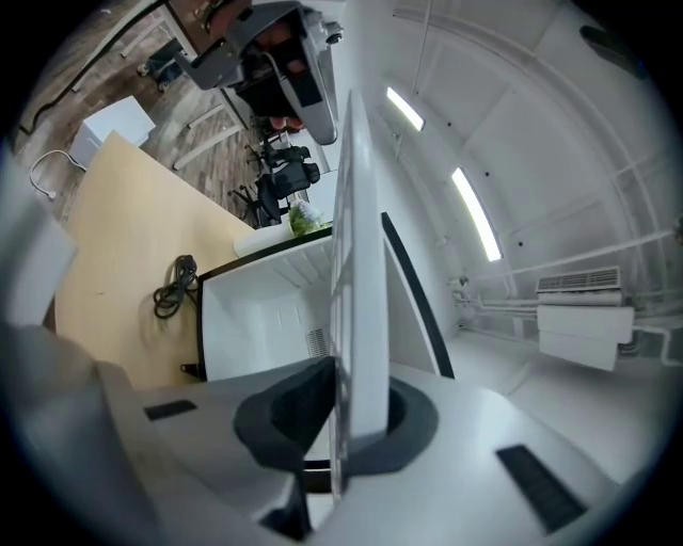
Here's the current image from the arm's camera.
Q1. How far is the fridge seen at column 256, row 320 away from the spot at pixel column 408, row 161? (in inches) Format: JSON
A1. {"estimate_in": 147.5}

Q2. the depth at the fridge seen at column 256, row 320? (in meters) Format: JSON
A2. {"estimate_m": 0.440}

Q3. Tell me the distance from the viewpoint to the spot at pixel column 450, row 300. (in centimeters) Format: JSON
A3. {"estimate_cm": 277.9}

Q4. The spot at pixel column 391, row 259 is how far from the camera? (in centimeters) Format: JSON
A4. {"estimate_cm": 27.9}

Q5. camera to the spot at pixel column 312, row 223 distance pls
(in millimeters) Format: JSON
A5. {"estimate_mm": 514}

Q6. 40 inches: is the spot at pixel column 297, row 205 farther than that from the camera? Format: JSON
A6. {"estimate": false}

